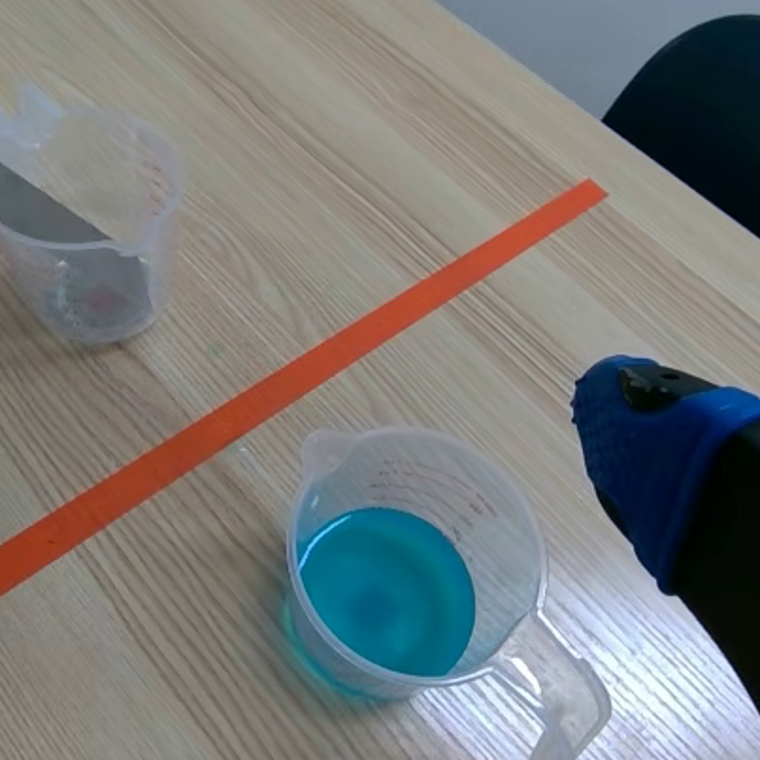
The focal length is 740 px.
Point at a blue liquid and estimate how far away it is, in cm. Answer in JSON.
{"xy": [385, 581], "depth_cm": 31.8}
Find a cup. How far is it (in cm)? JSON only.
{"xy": [114, 170], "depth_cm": 39.0}
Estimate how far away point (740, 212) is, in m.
0.593
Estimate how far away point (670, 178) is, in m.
0.547
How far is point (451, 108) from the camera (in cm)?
54.8
